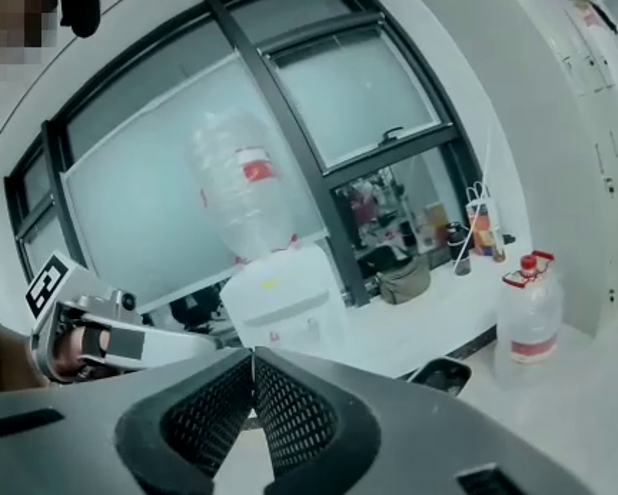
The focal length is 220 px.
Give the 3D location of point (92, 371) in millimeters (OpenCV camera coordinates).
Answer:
(-152, 96, 95)

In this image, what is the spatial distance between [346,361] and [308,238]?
0.67 metres

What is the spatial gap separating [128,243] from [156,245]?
0.782 feet

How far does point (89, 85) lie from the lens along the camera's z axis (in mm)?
843

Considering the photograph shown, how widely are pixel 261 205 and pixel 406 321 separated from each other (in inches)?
30.56

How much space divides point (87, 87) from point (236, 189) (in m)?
1.83

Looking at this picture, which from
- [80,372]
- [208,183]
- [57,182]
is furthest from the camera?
[57,182]

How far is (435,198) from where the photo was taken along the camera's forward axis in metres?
1.39

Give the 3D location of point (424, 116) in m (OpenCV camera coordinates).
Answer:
(0.712, -0.747, 1.142)

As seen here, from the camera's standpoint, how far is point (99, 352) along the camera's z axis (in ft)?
0.29

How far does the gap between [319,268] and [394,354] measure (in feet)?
2.18

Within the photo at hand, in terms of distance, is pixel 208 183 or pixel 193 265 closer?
pixel 208 183

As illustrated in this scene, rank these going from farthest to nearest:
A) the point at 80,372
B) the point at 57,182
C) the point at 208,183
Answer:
the point at 57,182 > the point at 208,183 > the point at 80,372

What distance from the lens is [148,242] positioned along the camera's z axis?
110.8cm

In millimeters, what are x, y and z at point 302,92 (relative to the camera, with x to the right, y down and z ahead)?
(3, -869, 1070)

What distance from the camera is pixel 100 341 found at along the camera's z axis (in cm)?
9.0

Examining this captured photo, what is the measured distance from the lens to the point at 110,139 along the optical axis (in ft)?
3.20

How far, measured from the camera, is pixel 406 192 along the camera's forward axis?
1373mm

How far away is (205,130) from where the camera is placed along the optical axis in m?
0.49

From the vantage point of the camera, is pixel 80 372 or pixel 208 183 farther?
pixel 208 183

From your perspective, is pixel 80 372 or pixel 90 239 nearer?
pixel 80 372

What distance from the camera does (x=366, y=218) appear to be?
1.33 m

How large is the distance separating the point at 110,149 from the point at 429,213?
220.6 centimetres
